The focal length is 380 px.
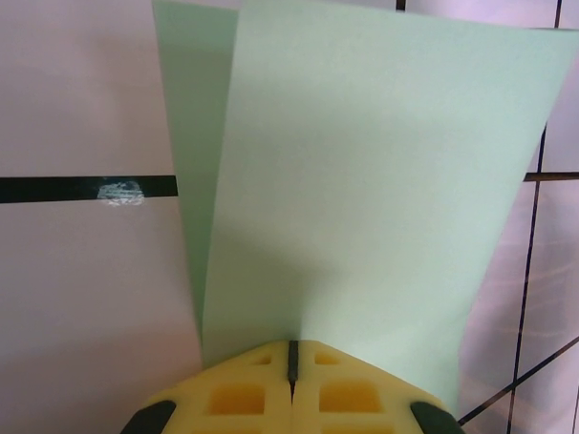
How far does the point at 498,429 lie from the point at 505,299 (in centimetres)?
6.7

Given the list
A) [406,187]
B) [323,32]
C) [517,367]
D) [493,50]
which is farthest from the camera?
[517,367]

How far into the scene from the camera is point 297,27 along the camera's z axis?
0.269ft

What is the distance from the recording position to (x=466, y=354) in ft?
0.490

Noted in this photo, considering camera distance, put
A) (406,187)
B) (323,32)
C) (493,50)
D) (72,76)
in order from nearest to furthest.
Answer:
(72,76), (323,32), (406,187), (493,50)

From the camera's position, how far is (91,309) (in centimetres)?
6.7

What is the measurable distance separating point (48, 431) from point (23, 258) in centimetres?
3.2

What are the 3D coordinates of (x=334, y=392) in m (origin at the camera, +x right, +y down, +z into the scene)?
(0.009, 0.033, 0.071)

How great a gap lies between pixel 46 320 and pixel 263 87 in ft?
0.195

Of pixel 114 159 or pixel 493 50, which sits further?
pixel 493 50

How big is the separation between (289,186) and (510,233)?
11.9 centimetres

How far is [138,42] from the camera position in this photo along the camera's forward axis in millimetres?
66

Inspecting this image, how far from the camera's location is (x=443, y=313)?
133 mm

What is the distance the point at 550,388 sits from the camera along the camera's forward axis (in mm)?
212

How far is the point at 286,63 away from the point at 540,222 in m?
0.153

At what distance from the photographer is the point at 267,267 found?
0.086 meters

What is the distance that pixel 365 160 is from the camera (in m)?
0.095

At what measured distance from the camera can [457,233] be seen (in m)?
0.130

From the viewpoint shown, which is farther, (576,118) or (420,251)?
(576,118)

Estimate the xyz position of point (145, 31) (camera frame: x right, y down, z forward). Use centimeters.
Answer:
(-2.5, -3.3, 6.6)

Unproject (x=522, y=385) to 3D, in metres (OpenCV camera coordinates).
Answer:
(0.117, 0.085, 0.187)

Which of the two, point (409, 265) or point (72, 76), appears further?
point (409, 265)
